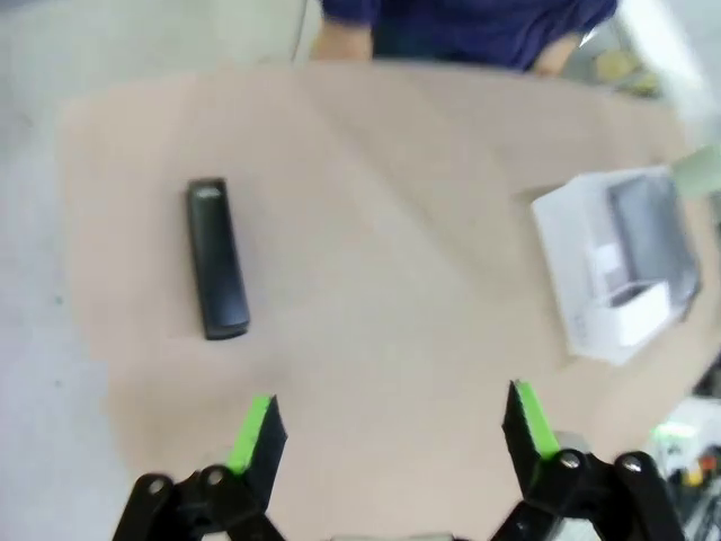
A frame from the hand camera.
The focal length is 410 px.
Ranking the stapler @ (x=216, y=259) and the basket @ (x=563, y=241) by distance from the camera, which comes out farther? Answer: basket
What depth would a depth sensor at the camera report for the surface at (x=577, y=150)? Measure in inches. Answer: 21
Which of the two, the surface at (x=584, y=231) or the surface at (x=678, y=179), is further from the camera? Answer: surface at (x=678, y=179)
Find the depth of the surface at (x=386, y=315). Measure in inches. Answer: 14
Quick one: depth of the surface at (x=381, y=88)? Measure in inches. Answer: 16
